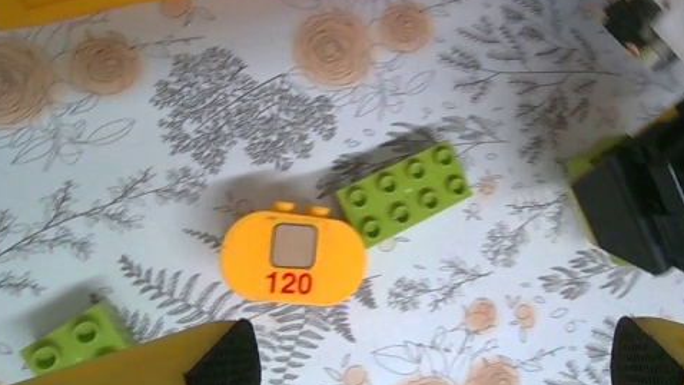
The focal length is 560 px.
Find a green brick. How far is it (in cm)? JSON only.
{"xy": [405, 191], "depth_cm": 27.3}
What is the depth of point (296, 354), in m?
0.268
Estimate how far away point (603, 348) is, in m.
0.323
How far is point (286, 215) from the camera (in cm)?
24.3
